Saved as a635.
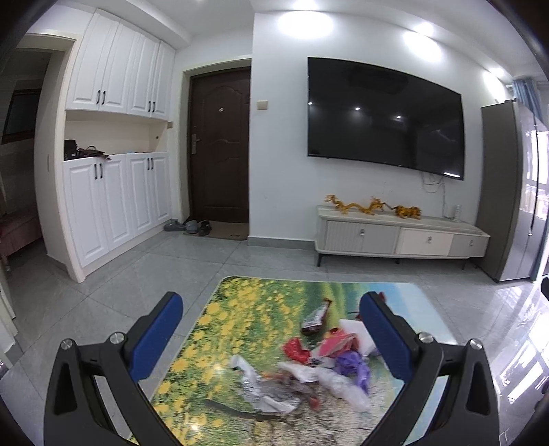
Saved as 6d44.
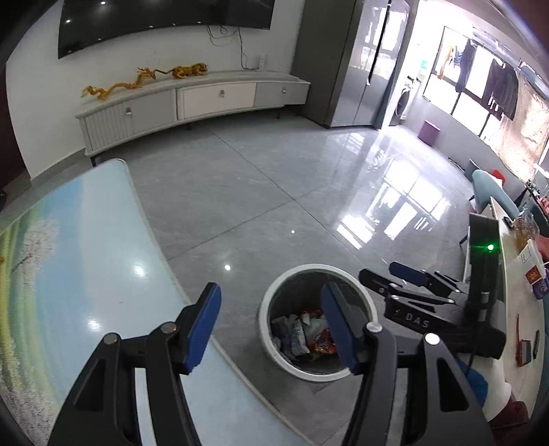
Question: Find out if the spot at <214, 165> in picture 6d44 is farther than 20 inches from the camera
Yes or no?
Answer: yes

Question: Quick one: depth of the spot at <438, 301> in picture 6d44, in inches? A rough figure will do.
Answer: about 5 inches

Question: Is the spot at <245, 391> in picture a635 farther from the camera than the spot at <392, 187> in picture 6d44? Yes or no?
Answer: no

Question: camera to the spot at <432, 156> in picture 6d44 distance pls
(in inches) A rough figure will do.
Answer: about 87 inches

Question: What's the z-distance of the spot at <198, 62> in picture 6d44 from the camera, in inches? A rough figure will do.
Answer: about 43 inches

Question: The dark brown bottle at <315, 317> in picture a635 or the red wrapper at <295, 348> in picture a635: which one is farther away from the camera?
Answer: the dark brown bottle

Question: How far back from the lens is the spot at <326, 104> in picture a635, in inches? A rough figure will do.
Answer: about 55 inches

